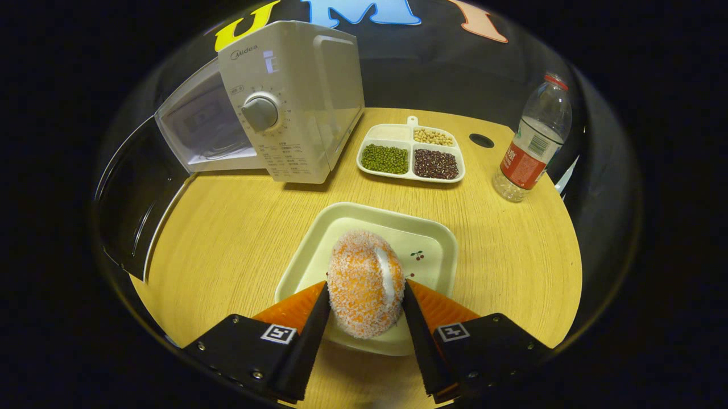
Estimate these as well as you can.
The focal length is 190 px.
What's the spatial distance between the open microwave at column 284, row 102 and point column 263, row 317?
A: 19cm
B: 9cm
A
What's the spatial distance between point column 312, row 150 and the sugary orange bun at column 364, row 281?
A: 15cm
B: 27cm
A
What's the spatial distance between point column 285, row 302 and point column 362, row 247?
A: 21cm
B: 12cm
C: 7cm
C
What's the spatial distance between point column 336, row 104 and point column 433, row 212?
A: 35cm
B: 21cm
B
The sugary orange bun at column 364, row 281 and point column 312, row 150: how much farther off is the second one?
A: 13cm
B: 6cm
B
